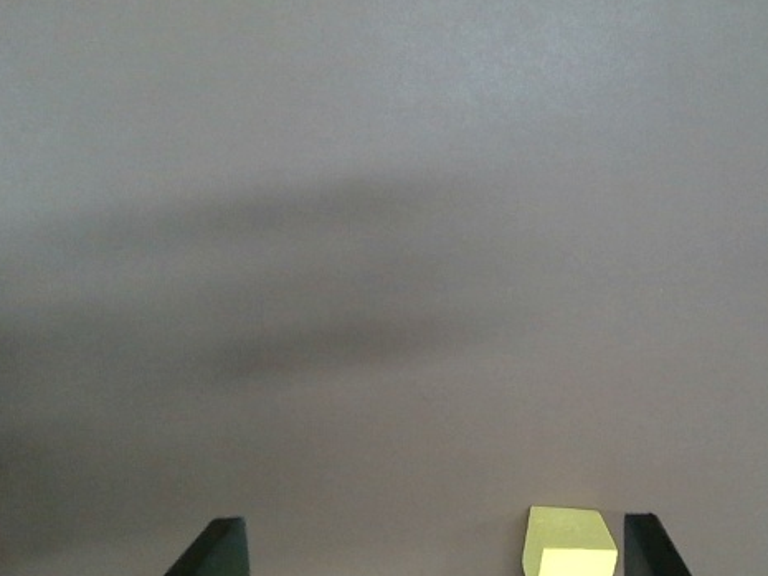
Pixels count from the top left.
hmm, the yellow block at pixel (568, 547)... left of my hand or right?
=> right
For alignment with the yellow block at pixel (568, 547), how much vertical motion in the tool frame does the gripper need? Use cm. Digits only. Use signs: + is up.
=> -18.4
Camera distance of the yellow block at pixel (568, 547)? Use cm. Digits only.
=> 51.2
